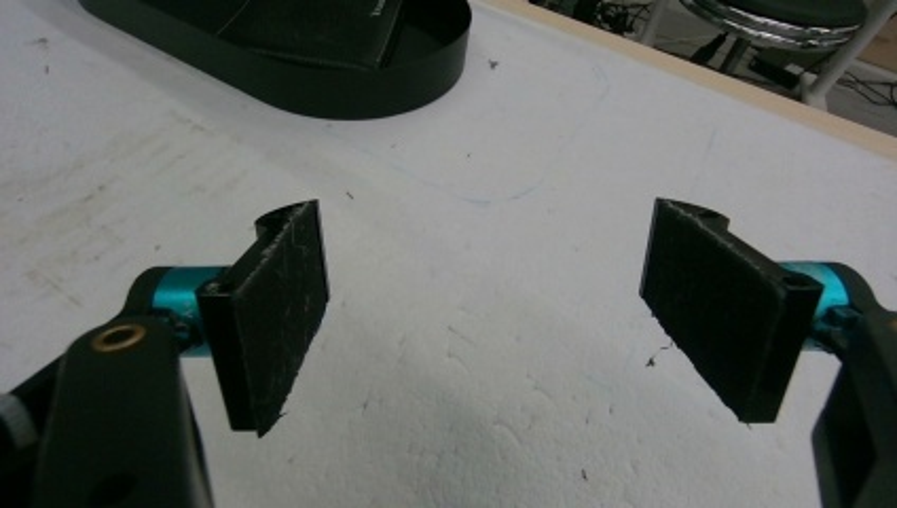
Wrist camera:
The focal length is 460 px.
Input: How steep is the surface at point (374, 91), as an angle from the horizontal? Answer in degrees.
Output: 89°.
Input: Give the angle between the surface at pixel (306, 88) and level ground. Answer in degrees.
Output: 88°.
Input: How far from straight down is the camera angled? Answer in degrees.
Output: 39°.
